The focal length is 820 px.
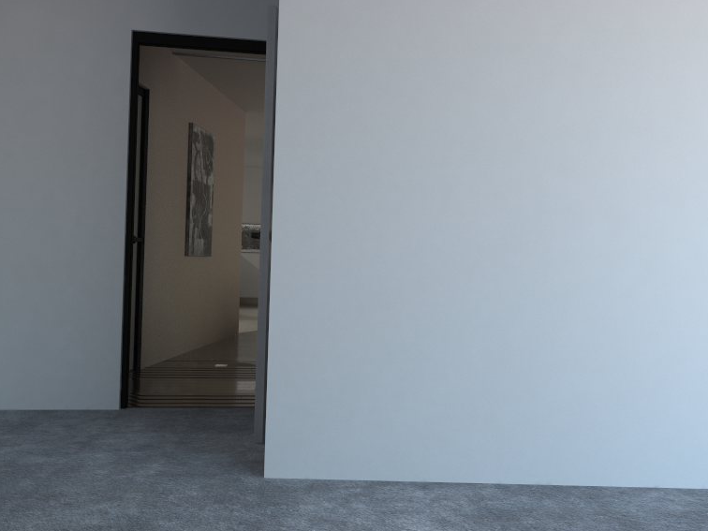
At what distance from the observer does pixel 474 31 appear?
10.5 ft

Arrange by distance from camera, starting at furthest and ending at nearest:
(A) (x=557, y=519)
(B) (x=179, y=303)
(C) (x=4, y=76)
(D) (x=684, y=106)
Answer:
1. (B) (x=179, y=303)
2. (C) (x=4, y=76)
3. (D) (x=684, y=106)
4. (A) (x=557, y=519)

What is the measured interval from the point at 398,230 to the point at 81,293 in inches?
87.2

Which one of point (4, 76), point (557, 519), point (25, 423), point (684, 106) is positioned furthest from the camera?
point (4, 76)

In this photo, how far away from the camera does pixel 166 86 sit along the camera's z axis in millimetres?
6738

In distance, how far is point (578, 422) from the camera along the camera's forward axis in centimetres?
318

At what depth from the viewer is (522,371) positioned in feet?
10.5

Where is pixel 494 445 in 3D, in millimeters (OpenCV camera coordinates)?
(553, 707, 3205)

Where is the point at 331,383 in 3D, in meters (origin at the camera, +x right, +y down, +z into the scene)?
(-0.09, 0.46, 3.26)

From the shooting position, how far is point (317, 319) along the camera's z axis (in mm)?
3261

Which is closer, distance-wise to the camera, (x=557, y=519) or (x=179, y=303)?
(x=557, y=519)

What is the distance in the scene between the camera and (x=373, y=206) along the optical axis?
10.6 ft

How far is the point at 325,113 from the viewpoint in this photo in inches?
128

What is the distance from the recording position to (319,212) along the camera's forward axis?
326cm

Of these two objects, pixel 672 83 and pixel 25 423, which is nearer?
pixel 672 83

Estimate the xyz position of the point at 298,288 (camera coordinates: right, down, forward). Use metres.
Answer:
(-0.21, 0.09, 3.27)

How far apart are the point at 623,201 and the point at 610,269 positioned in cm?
27

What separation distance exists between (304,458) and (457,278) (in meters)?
0.92

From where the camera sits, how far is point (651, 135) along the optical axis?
3147 millimetres

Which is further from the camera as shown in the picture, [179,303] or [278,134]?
[179,303]

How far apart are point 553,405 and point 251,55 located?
15.0 feet

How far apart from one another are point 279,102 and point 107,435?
184cm

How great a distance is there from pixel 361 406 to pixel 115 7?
2775 mm
